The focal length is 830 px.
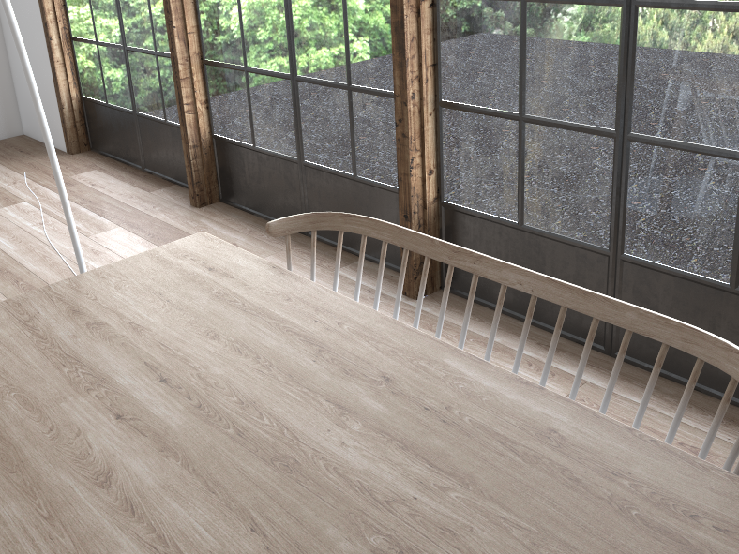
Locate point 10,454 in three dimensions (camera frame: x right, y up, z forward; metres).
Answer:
(-0.65, -0.32, 1.50)

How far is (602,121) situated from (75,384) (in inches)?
75.5

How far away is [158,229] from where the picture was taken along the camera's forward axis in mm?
4528

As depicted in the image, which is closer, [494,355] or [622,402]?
[622,402]

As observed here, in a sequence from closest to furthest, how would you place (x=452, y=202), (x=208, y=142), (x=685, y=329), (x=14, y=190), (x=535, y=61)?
1. (x=685, y=329)
2. (x=535, y=61)
3. (x=452, y=202)
4. (x=208, y=142)
5. (x=14, y=190)

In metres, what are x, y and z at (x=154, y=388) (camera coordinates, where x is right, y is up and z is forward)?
(-0.43, -0.22, 1.67)

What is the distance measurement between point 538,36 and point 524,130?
1.16 ft

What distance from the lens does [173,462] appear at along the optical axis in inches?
57.2

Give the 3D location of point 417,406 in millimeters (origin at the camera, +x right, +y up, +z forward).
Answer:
(90, -239, 1573)

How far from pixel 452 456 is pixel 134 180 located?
4.36 meters

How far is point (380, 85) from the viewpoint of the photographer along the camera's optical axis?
3530 mm

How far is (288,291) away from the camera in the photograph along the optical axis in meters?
2.03

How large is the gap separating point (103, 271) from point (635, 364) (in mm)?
1887

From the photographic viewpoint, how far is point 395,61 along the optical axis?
10.5ft

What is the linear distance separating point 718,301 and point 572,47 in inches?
37.5

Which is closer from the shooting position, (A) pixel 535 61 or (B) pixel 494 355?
(A) pixel 535 61

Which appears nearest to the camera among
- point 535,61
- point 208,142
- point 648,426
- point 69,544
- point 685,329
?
point 69,544

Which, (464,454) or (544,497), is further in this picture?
(464,454)

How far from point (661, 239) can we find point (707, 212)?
7.6 inches

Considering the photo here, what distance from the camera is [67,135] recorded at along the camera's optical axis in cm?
594

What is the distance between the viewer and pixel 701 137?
2.57 meters

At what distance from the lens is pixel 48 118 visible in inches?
241

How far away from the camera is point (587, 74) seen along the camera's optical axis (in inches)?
109
